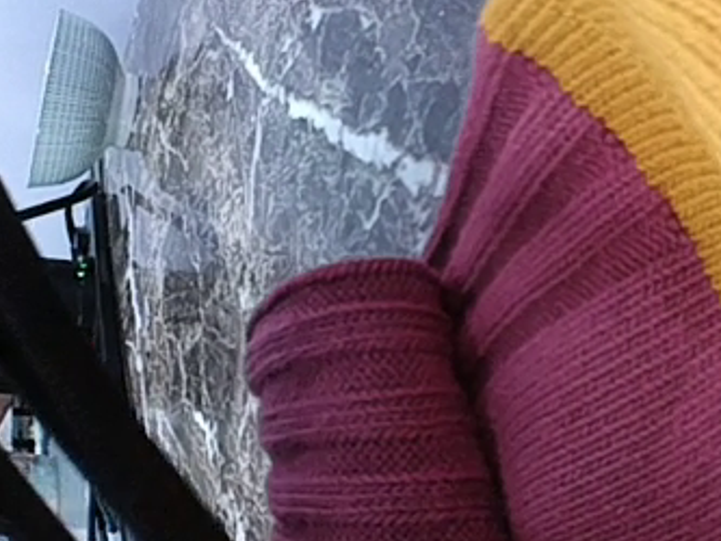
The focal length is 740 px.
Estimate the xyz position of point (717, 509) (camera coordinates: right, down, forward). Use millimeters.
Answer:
(36, 24, 66)

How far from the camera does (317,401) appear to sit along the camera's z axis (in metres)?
0.101

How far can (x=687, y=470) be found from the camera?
7.0 cm

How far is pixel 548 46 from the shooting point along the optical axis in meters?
0.076

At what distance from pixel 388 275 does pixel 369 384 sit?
0.016 meters

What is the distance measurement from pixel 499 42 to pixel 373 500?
0.059 meters

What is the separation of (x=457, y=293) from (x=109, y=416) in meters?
0.056

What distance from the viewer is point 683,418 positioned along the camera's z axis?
0.071 metres

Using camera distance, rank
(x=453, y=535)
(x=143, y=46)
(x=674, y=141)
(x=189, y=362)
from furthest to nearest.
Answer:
(x=143, y=46) > (x=189, y=362) > (x=453, y=535) > (x=674, y=141)

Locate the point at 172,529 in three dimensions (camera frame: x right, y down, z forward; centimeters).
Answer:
(-2.9, 3.9, 10.6)

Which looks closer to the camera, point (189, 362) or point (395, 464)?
point (395, 464)

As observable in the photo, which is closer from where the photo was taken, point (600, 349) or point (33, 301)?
point (600, 349)

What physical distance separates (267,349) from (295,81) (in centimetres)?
10.8

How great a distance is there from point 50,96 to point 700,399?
0.389m

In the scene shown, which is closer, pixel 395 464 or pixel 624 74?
pixel 624 74

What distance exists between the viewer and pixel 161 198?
0.333 meters

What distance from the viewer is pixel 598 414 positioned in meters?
0.080

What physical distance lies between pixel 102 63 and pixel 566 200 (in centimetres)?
38.9

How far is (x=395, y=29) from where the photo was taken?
0.151 m

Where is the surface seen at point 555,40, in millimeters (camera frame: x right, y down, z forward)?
(20, -25, 75)

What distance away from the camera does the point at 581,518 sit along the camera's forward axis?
0.264 ft

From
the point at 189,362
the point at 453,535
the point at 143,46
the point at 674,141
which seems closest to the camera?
the point at 674,141

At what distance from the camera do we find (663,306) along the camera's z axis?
75 mm
